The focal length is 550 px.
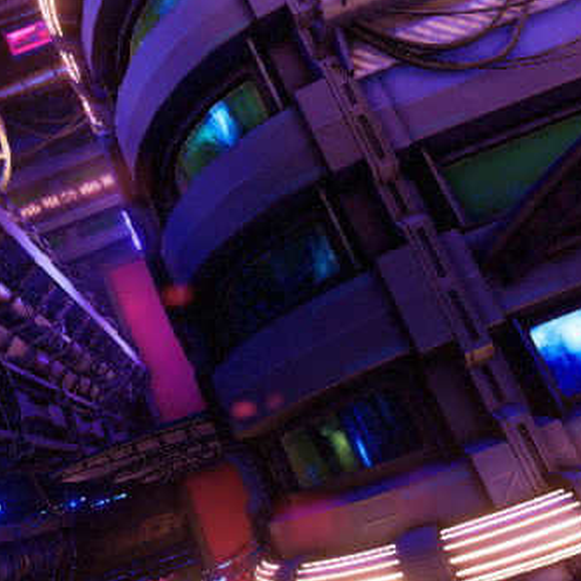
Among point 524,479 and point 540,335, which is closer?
point 524,479

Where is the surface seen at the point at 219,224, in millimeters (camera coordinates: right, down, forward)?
(-1271, -1079, 9655)

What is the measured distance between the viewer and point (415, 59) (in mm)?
9085

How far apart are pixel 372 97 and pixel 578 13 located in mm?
3670

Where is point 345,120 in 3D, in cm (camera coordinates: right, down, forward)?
(77, -251, 904)

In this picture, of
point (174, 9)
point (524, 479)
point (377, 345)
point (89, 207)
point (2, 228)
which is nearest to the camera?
point (524, 479)

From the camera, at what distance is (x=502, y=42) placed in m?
9.99

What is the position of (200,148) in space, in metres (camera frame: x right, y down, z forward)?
(-1.80, -2.66, 10.94)

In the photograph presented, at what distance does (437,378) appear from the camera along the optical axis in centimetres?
837

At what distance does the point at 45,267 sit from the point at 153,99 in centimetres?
708

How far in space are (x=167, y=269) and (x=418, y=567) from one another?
304 inches

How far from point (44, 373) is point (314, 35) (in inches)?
567

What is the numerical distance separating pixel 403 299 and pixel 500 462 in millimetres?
2515

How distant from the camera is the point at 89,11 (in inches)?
475

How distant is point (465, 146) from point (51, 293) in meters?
11.8

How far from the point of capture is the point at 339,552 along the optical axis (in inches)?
323

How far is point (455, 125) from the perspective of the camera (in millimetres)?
9443

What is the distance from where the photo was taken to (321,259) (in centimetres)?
952

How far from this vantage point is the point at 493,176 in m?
10.00

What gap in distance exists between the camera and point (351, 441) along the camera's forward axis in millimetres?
8934

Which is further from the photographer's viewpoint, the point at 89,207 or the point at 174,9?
the point at 89,207

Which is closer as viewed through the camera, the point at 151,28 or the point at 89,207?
the point at 151,28

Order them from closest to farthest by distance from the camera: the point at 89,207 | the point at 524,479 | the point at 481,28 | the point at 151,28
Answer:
the point at 524,479
the point at 481,28
the point at 151,28
the point at 89,207
